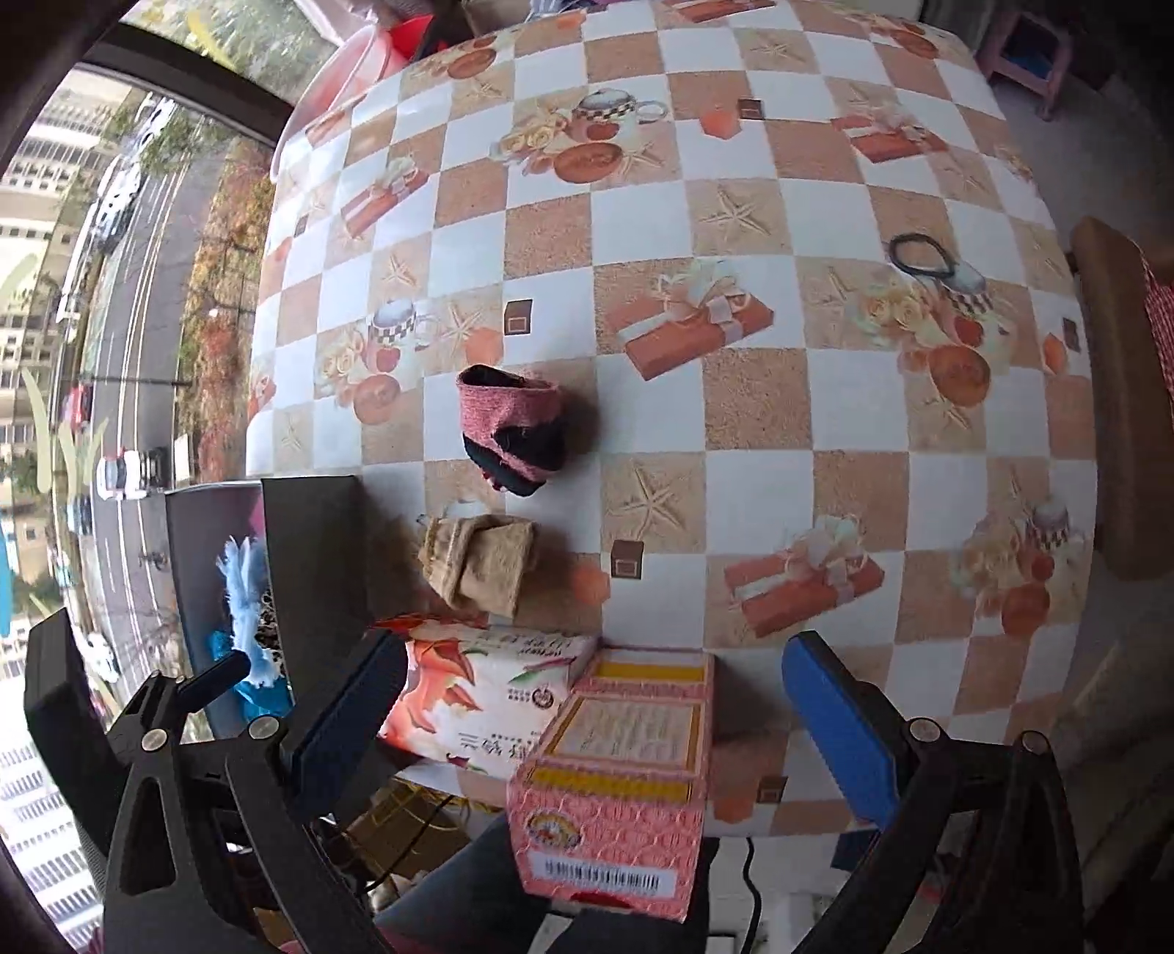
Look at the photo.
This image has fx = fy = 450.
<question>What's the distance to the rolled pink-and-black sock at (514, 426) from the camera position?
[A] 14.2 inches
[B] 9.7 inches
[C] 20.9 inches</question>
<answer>B</answer>
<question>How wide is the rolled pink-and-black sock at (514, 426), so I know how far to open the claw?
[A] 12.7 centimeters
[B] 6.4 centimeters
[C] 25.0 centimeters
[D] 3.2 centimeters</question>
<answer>B</answer>
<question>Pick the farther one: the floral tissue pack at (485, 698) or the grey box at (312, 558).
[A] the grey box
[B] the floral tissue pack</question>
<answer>A</answer>
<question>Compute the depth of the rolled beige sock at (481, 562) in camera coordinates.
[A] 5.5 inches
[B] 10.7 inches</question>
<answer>B</answer>
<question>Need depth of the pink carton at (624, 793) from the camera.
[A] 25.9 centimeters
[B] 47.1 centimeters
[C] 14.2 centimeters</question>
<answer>C</answer>
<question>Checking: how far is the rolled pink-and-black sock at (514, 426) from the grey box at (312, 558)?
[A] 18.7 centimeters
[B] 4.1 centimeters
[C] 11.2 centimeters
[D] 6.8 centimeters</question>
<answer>A</answer>
